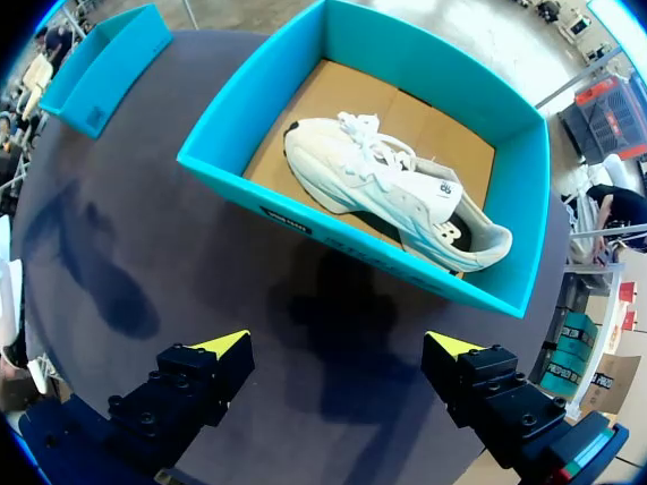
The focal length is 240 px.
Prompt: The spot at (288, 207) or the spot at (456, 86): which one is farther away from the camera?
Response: spot at (456, 86)

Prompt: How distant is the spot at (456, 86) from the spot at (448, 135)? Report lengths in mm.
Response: 90

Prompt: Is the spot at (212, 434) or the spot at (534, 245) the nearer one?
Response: spot at (534, 245)

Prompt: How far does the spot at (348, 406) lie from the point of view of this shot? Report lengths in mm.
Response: 296

